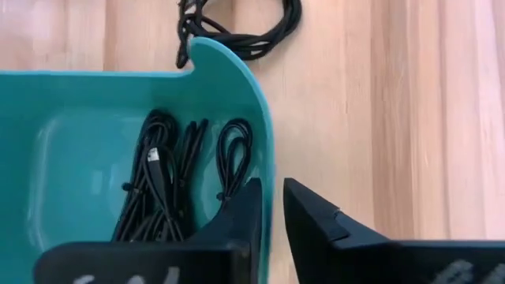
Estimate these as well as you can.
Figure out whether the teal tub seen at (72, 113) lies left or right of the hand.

Left

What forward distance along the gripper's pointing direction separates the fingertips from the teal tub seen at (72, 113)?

Approximately 14.3 cm

